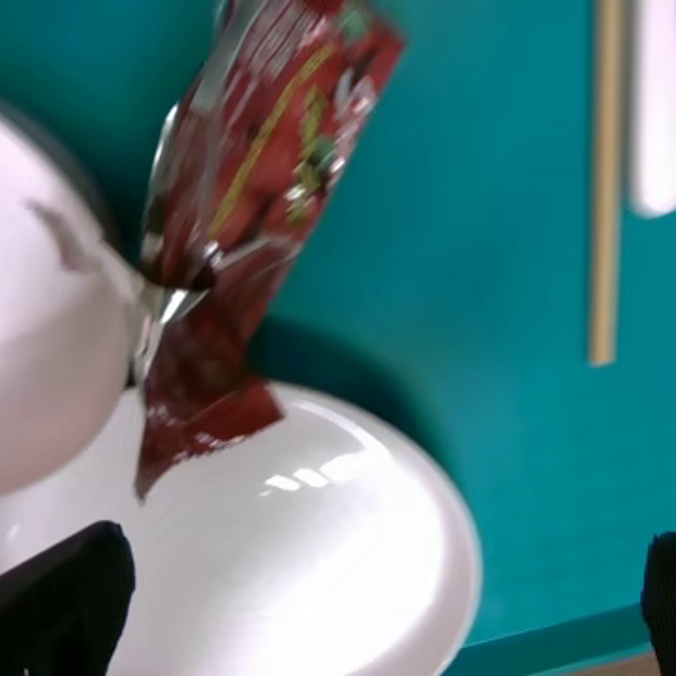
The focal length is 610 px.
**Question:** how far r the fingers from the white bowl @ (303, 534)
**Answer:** 15.4cm.

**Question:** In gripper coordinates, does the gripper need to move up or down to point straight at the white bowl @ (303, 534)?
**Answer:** Down.

